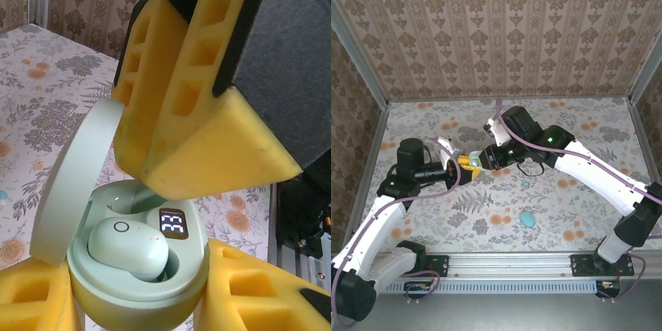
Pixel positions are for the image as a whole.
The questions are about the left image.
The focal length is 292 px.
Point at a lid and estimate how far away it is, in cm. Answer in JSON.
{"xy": [74, 182], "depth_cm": 6.0}
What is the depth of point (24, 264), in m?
0.079
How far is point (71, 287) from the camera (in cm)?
7.5
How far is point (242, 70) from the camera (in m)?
0.061
